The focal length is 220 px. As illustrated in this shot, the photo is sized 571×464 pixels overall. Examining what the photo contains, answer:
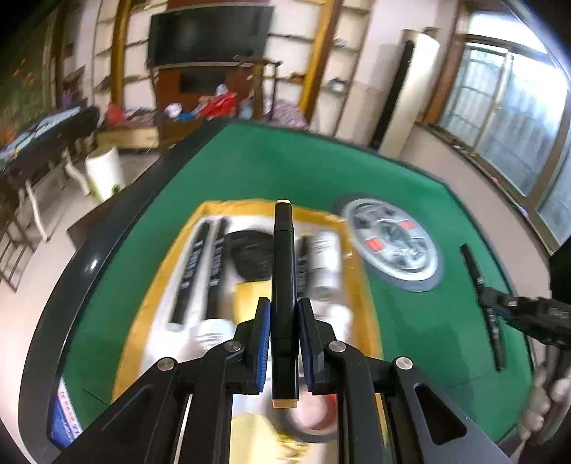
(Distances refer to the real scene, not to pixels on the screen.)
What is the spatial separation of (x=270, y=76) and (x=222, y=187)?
6.496 feet

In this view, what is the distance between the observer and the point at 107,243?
21.9 cm

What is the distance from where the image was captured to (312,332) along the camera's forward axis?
3.30 inches

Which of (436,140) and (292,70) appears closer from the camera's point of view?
(436,140)

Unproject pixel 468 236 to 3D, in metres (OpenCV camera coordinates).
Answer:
(0.493, -0.026, 0.425)

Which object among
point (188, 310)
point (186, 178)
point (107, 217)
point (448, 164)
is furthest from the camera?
point (448, 164)

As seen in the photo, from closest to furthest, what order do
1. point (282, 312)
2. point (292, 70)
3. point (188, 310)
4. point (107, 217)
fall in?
point (282, 312), point (188, 310), point (107, 217), point (292, 70)

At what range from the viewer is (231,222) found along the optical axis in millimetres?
264

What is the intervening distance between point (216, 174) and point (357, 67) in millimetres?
2041

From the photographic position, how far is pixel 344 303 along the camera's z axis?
205 millimetres

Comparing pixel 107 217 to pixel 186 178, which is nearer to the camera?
pixel 107 217

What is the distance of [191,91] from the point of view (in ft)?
5.52

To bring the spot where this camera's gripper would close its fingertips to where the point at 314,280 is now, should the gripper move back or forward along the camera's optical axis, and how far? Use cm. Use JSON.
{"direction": "forward", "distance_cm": 8.5}

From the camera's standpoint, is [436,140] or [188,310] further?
[436,140]

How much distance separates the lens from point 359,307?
7.41 inches

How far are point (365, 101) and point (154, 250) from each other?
2301 mm

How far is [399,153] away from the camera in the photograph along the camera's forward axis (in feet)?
6.05

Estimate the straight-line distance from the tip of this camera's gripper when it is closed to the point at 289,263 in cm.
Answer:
2.5

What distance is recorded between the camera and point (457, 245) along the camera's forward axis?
0.38m

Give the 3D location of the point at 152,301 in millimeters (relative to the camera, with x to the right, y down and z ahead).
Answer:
(-118, 50, 170)

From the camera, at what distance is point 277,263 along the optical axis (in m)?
0.13

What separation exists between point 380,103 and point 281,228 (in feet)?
7.60

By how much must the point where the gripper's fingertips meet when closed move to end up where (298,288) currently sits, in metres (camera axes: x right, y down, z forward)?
(0.017, 0.008, 0.088)

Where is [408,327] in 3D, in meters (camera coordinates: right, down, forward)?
(0.158, 0.101, 0.227)

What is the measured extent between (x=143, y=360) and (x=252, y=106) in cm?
152.4

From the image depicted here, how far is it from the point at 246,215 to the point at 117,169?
1582 millimetres

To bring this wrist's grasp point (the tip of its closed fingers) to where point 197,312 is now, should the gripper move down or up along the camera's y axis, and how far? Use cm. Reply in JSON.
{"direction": "down", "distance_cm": 2.7}
